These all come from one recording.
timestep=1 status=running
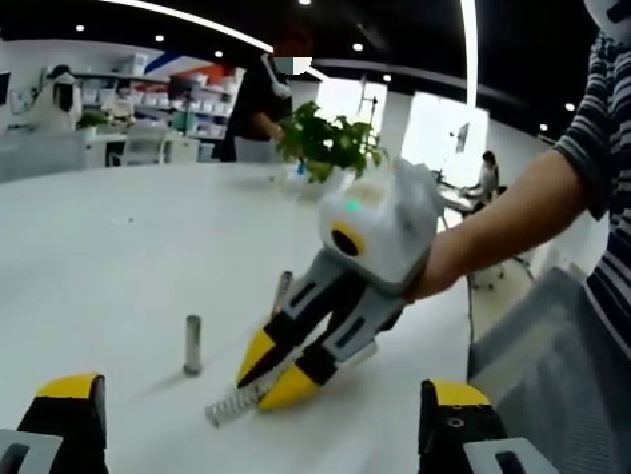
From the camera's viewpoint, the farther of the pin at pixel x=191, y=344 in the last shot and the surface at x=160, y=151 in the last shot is the surface at x=160, y=151 in the last shot.
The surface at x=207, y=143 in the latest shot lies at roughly 4.10 m from the camera.
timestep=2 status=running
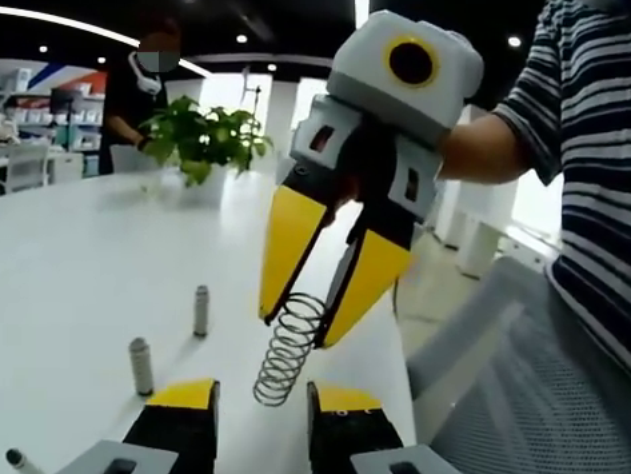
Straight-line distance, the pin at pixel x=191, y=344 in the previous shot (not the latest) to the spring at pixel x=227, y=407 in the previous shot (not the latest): 0.06 m.
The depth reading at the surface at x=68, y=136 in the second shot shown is 2.41 m.
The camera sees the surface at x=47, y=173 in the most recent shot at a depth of 1.75 m.
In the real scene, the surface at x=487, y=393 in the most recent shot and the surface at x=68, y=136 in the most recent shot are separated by 4.19 m, point to point.
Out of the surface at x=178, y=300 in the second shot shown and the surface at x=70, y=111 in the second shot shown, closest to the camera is the surface at x=178, y=300 in the second shot shown.
